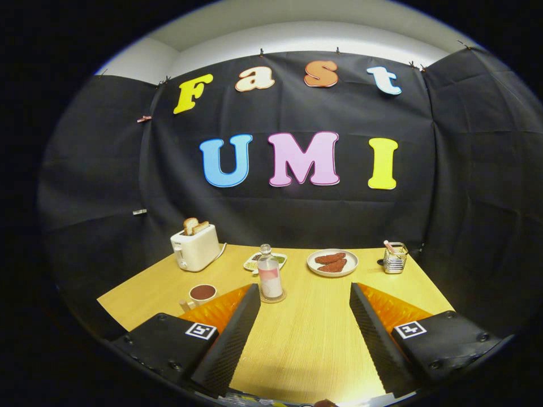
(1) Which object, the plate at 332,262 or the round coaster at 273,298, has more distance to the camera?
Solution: The plate
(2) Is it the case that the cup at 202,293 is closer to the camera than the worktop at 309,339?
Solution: No
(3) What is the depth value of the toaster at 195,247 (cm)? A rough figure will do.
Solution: 69 cm
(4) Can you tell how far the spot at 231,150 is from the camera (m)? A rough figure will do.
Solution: 0.99 m
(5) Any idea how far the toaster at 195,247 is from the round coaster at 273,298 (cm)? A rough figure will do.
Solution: 38 cm
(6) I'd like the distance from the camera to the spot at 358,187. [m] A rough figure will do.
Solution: 0.88 m
